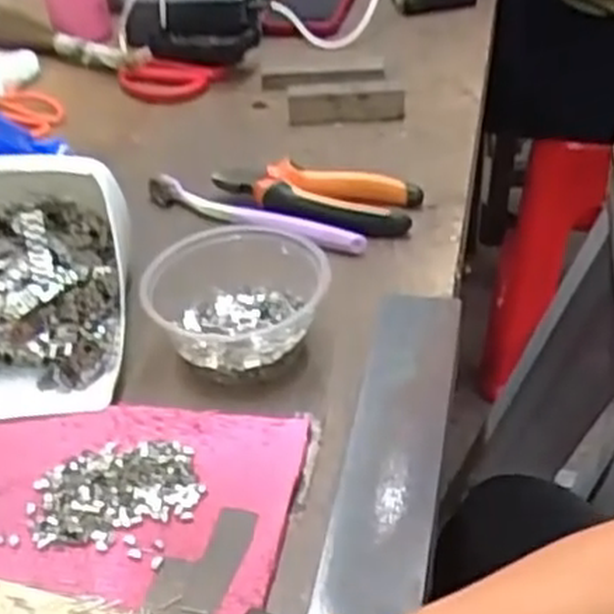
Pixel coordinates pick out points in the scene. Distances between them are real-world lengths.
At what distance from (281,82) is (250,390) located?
404 millimetres

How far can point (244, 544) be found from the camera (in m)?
0.41

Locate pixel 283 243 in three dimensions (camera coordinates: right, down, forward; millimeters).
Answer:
(-14, -38, 538)

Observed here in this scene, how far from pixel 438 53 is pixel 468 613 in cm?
61.9

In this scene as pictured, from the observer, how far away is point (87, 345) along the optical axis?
50.9cm

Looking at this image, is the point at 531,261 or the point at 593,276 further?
the point at 531,261

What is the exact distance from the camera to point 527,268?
1.40 metres

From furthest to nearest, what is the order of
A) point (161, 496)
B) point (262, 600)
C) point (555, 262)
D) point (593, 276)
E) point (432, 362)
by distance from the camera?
point (555, 262) > point (593, 276) > point (432, 362) > point (161, 496) > point (262, 600)

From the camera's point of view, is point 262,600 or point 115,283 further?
point 115,283

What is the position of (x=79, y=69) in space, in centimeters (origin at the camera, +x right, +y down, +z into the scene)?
(-22.3, -23.0, 87.7)

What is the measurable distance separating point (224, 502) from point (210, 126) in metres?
0.42

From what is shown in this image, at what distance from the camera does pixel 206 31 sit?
2.820ft

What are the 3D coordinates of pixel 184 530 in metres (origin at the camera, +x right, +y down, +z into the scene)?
(-0.060, 0.109, 0.417)

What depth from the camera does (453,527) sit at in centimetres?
63.7

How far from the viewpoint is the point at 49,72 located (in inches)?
34.47

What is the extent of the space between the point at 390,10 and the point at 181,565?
0.70m

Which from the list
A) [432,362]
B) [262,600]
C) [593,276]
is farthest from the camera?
[593,276]

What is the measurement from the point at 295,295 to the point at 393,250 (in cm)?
9.9

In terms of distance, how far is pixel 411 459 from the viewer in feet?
1.48

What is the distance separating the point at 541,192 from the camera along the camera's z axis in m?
1.33

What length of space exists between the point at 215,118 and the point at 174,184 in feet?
0.45

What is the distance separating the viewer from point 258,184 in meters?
0.65

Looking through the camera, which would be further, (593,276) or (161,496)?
(593,276)
